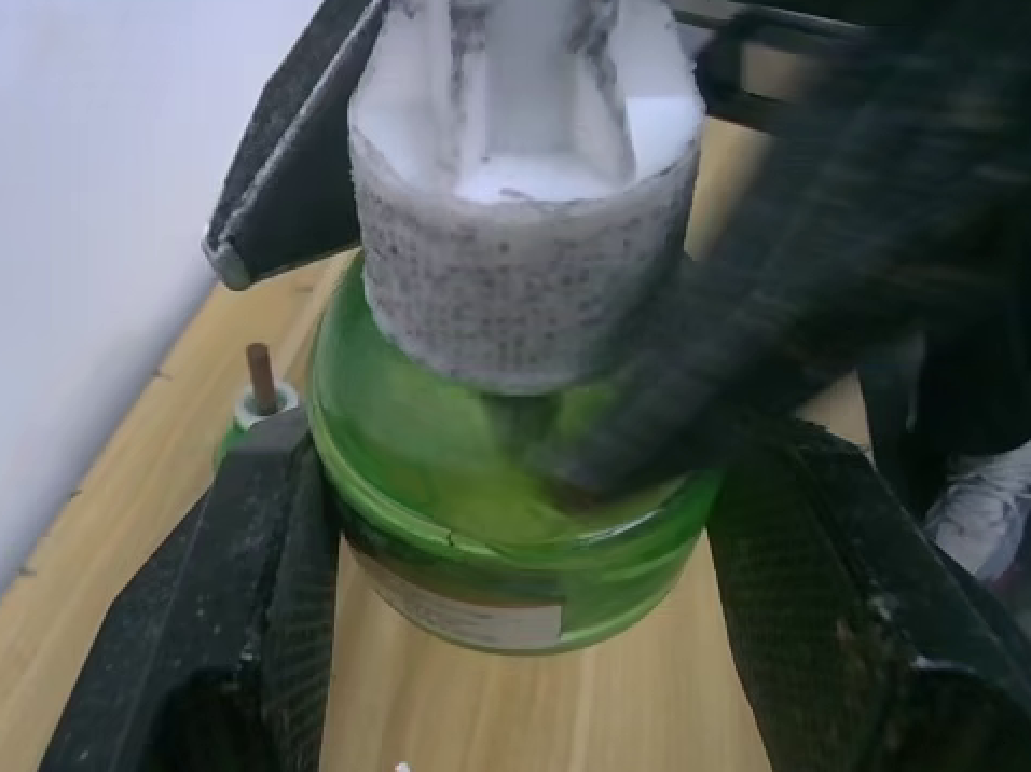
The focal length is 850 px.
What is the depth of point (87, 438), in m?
0.34
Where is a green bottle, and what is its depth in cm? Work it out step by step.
Pixel: (505, 522)
Edges: (309, 399), (670, 589)
Size in the image = √((670 - 309)² + (589 - 399)²) = 408 px
True size ≈ 3.8 cm
Distance from the camera = focal length · true size / size in the image = 850 · 3.8 / 408 = 7.9 cm
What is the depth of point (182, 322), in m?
0.40
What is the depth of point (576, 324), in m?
0.06
